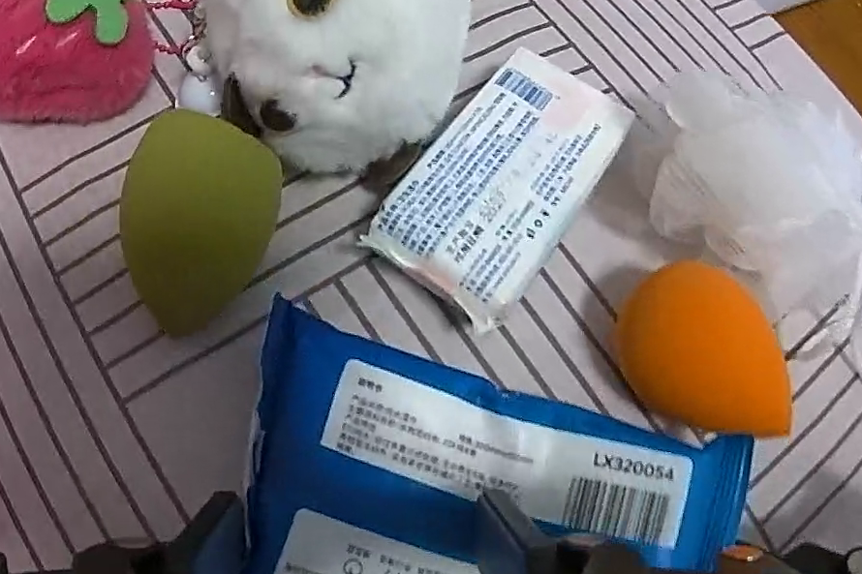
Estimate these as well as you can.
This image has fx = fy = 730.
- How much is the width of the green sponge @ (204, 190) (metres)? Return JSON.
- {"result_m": 0.038}
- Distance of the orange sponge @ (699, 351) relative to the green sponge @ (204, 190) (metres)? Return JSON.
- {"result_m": 0.124}
